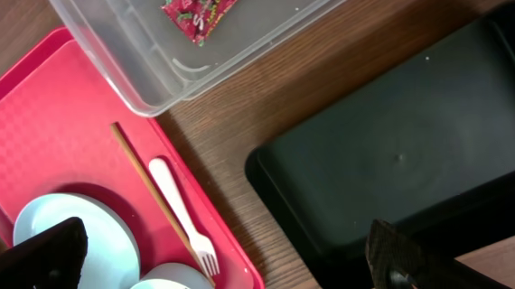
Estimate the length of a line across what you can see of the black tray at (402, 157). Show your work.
Actual size ~ 19.0 cm
Opposite edges: (376, 80), (476, 248)
Apparent size = sqrt((476 - 376)**2 + (248 - 80)**2) = 196 px
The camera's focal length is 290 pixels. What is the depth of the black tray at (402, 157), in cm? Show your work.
Distance from the camera = focal length * actual size / apparent size = 290 * 19.0 / 196 = 28.1 cm
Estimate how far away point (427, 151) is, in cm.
28.8
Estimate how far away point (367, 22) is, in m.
0.27
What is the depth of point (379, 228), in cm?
8.8
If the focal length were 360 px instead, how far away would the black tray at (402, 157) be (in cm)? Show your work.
Distance from the camera = focal length * actual size / apparent size = 360 * 19.0 / 196 = 34.9 cm
